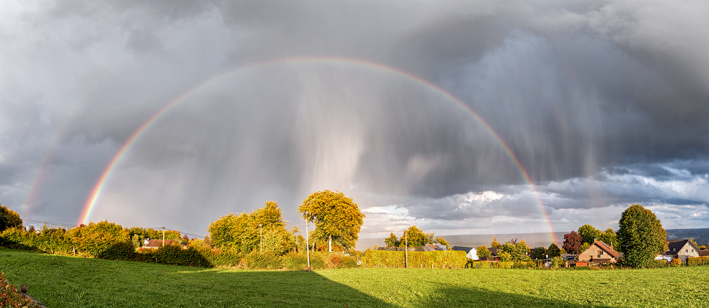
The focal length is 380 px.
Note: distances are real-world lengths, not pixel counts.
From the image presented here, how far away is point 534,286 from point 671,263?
58.4m

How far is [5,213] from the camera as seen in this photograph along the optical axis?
70188mm

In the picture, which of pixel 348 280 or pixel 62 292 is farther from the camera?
pixel 348 280

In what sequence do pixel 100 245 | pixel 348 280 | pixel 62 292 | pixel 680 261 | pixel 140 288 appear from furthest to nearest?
pixel 680 261, pixel 100 245, pixel 348 280, pixel 140 288, pixel 62 292

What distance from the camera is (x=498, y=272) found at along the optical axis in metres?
55.5

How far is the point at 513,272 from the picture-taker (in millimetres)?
54219

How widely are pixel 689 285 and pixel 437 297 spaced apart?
22405 millimetres

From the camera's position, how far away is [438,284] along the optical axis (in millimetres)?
35312

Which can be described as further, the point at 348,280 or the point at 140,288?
the point at 348,280

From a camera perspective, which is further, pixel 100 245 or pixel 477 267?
pixel 477 267

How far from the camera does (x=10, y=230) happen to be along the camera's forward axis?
50.3 m

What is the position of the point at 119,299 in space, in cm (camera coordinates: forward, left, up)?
(1978, 1222, -756)

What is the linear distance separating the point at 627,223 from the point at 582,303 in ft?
203

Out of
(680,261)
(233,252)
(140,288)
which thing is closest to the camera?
(140,288)

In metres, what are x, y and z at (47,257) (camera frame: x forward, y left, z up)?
(36.88, 29.78, -10.03)

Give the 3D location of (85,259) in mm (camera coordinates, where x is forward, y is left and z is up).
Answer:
(42281, 29936, -11764)

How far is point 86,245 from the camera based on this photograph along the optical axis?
49.4 metres

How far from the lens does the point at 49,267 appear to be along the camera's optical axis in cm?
2983

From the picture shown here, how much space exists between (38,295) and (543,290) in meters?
32.8

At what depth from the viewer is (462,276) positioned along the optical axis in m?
46.1

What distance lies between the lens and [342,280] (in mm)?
38031

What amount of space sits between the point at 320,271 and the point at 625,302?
136ft

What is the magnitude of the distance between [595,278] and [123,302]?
45184 mm
